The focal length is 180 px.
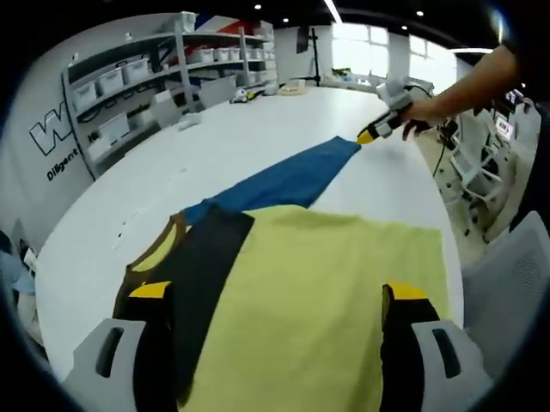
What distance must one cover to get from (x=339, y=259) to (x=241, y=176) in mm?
251

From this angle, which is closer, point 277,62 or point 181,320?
point 181,320

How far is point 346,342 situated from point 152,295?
17.4 centimetres

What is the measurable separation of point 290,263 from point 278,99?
109.6cm

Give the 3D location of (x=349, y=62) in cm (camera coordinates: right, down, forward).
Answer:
(199.5, -405.9, 368.8)

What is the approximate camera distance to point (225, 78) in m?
2.359

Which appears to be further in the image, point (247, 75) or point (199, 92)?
point (247, 75)

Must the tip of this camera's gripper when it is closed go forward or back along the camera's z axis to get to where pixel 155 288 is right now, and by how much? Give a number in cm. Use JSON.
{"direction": "back", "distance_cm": 4.0}

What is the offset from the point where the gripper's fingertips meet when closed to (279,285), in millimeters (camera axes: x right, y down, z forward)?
(4, 40, 69)

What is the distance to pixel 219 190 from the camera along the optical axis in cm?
33.6

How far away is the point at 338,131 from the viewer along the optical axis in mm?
516

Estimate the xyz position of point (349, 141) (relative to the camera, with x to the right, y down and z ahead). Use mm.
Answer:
(195, -178, 456)

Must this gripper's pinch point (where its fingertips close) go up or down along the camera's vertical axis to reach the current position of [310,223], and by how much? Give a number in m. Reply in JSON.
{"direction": "up", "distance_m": 0.025}

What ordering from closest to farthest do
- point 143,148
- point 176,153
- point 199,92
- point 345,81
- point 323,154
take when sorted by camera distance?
1. point 323,154
2. point 176,153
3. point 143,148
4. point 199,92
5. point 345,81

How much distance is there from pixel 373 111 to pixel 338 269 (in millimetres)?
880

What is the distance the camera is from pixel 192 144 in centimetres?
55.5

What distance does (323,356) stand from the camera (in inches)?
5.03

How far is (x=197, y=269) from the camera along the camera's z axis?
0.685 ft

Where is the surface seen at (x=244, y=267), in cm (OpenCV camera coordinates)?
(-4.2, 7.5, 21.1)

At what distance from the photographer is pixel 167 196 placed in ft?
1.121

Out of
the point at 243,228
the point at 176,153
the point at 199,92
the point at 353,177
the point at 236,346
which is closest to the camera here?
the point at 236,346

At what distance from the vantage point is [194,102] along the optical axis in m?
2.009

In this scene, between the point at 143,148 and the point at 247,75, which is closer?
the point at 143,148

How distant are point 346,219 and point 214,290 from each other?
0.668 ft

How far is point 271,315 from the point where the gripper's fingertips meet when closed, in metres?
0.078

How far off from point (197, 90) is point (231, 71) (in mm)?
1055

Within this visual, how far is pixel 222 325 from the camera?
6.18 inches
